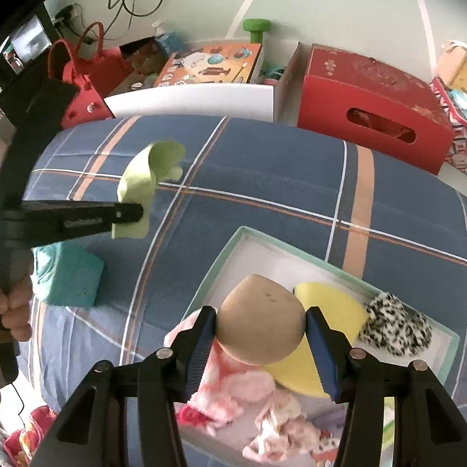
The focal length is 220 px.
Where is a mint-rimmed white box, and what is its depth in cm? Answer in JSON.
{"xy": [251, 241], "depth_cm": 23.4}
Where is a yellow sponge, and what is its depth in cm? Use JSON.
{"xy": [330, 298], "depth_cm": 18.6}
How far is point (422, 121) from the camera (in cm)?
27.6
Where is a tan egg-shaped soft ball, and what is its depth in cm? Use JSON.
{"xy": [260, 323], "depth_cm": 10.7}
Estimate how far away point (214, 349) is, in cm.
15.4
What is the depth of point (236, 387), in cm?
14.8
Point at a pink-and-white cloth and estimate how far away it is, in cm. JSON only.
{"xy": [240, 384], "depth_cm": 14.8}
